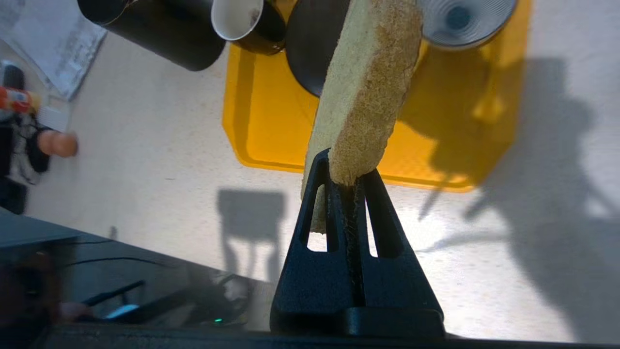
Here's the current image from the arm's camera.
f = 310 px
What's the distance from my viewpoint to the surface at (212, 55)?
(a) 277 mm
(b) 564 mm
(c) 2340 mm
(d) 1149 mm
b
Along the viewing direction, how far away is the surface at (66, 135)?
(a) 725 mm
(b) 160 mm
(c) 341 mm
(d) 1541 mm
a
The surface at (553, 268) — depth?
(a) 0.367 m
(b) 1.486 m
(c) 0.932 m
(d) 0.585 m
a
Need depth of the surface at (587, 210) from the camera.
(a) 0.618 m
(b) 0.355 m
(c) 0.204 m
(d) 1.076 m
b
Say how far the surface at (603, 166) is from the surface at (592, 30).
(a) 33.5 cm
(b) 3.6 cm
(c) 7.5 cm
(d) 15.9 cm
d
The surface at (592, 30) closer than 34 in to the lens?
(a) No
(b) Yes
b
